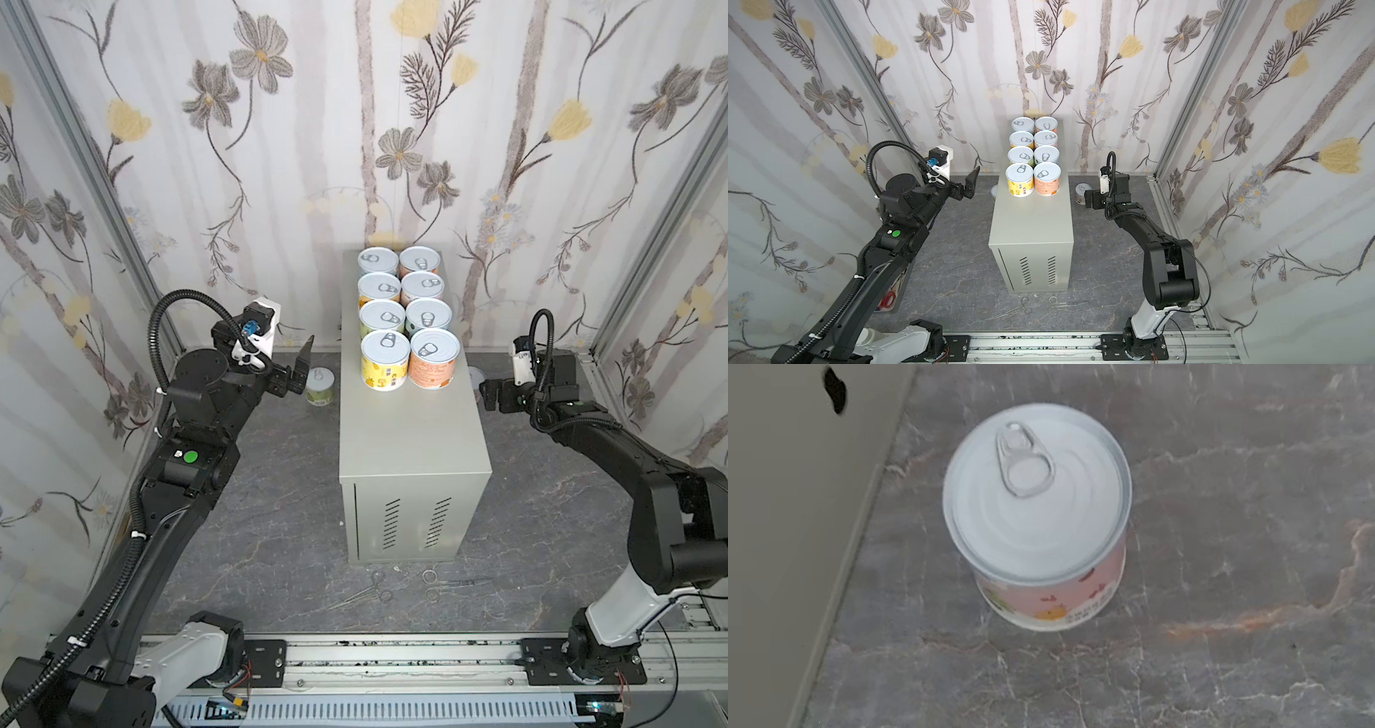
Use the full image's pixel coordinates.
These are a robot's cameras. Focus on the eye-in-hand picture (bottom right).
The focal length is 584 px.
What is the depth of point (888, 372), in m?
0.311
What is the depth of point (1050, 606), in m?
0.239
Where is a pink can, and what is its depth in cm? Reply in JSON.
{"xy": [1038, 512], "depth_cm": 23.1}
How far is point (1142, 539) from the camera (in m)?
0.286
